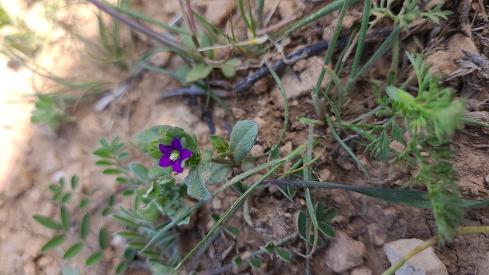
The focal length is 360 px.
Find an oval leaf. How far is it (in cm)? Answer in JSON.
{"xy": [242, 138], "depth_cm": 11.4}
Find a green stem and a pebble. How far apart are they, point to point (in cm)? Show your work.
Green stem: pixel (243, 196), depth ≈ 11.0 cm
Pebble: pixel (345, 253), depth ≈ 11.3 cm
Difference across the image ≈ 3.7 cm
Depth difference = 11.3 - 11.0 = 0.3 cm
Straight-line distance = √(difference across the image² + depth difference²) = √(3.7² + 0.3²) = 3.7 cm
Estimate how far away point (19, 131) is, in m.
0.167
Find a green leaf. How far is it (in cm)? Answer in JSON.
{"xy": [200, 177], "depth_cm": 10.7}
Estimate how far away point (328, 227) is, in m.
0.116
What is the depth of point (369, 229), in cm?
11.6
